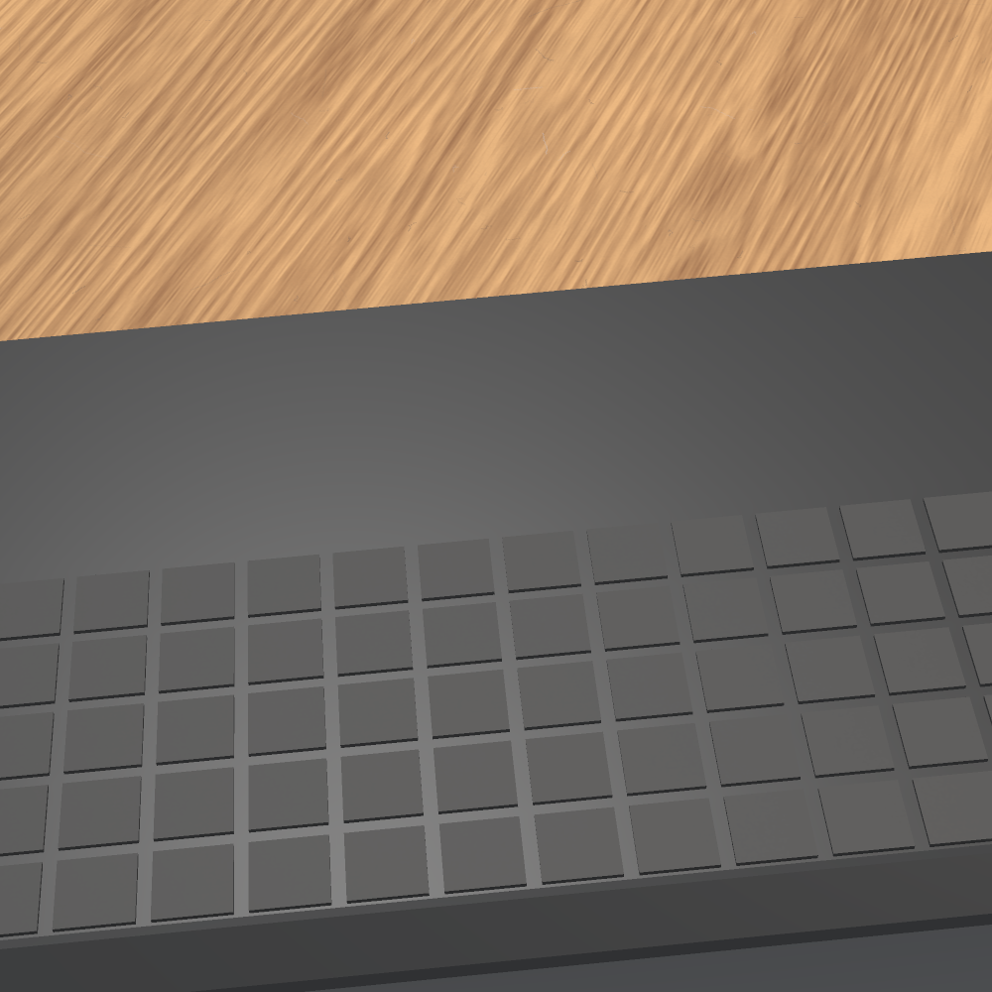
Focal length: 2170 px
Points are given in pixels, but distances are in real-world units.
Euclidean distance point (622, 321) to point (633, 373) - 0.019 m.
real distance point (288, 198) to point (975, 782) - 0.262 m.
point (622, 321) observed depth - 0.534 m.
